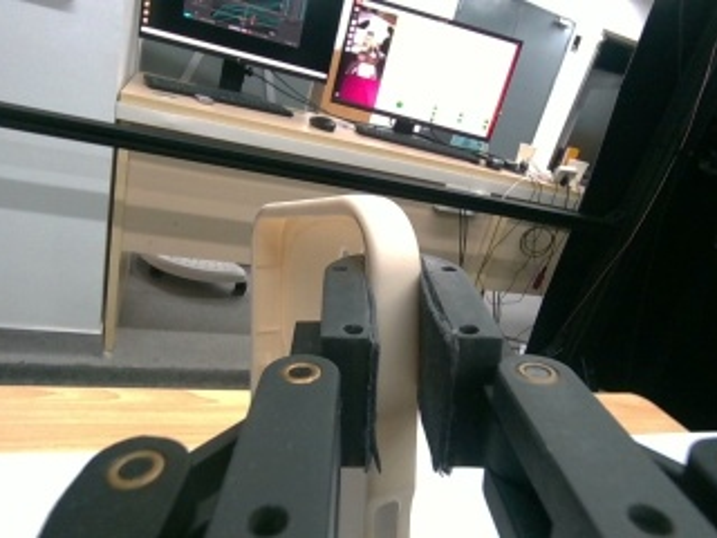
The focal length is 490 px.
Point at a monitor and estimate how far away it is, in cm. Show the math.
Location: (424, 68)
Edge pixels: (341, 51), (503, 98)
Span in pixels = sqrt((503 - 341)**2 + (98 - 51)**2) = 169 px
Real span ~ 61.9 cm
Depth = focal length * real span / span in pixels = 490 * 61.9 / 169 = 179.5 cm
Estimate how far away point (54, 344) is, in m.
1.325
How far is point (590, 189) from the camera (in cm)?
137.8
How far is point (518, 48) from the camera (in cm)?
171.8
